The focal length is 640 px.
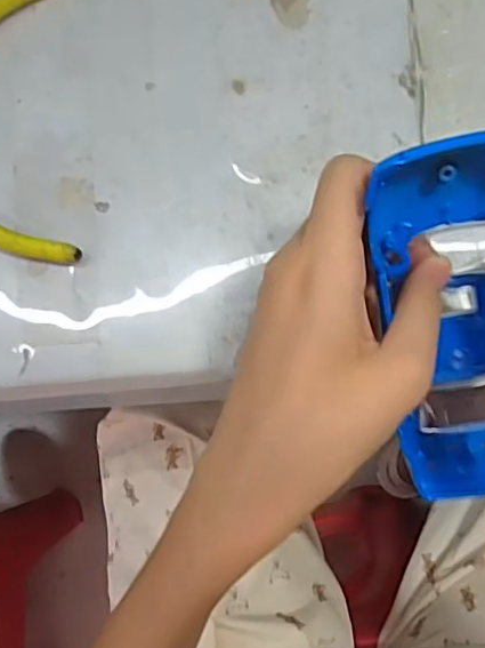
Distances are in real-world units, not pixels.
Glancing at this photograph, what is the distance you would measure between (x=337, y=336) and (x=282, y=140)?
130 millimetres

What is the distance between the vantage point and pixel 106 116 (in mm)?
314

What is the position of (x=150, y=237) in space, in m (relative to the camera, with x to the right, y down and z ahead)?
(-0.043, -0.038, 0.304)

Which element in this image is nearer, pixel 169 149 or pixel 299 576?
pixel 169 149

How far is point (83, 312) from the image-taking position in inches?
11.99

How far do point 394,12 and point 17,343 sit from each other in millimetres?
226

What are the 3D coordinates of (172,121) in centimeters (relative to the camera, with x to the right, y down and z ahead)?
(-3.3, -9.1, 31.0)

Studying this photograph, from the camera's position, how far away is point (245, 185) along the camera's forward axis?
30.2 cm

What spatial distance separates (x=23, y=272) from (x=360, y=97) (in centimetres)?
17.4

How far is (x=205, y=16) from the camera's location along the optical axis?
1.030 feet

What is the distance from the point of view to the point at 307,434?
0.203m

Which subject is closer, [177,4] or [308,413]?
[308,413]

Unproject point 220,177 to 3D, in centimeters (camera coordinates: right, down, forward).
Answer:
(-1.0, -6.4, 30.4)

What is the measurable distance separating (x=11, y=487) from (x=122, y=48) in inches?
36.87

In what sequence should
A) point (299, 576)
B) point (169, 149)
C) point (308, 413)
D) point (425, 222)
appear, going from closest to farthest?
point (308, 413)
point (425, 222)
point (169, 149)
point (299, 576)

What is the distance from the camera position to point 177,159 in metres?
0.307

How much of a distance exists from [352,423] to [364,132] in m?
0.149

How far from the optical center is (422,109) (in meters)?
0.297

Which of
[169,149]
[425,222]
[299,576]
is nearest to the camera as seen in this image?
[425,222]

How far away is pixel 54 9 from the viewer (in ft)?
1.057

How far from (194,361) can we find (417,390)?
0.116 metres

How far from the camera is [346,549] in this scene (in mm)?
750

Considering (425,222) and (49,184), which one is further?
(49,184)
